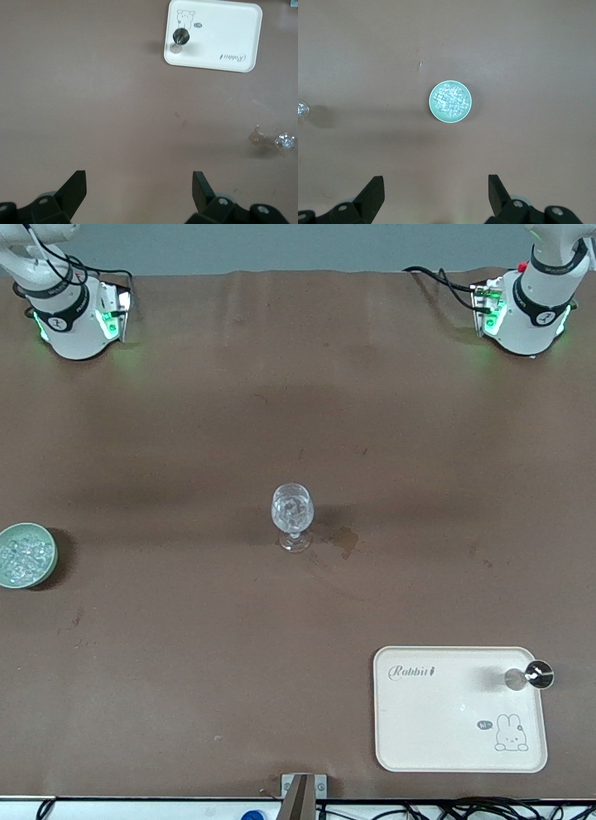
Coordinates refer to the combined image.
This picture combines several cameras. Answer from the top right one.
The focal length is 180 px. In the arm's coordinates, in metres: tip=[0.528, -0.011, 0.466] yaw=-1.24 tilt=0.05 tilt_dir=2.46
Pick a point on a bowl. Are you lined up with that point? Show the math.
Bowl: pixel (450, 101)
Spot straight below the gripper: (448, 111)
Error right in the image: about 0.008 m
Error up in the image: about 0.035 m
Image right, in the arm's axes = (cos(yaw), sin(yaw)) = (cos(-1.24), sin(-1.24)) = (0.325, -0.946)
Image up, in the arm's axes = (-sin(yaw), cos(yaw)) = (0.946, 0.325)
Move = error right * image right + error up * image up = 0.008 * (0.325, -0.946) + 0.035 * (0.946, 0.325) = (0.036, 0.004) m
Target = tip + move = (0.528, -0.011) + (0.036, 0.004) = (0.564, -0.007) m
Length of the move = sqrt(0.036^2 + 0.004^2) = 0.036 m
Lined up (within 0.02 m)? 0.036 >= 0.02, so no
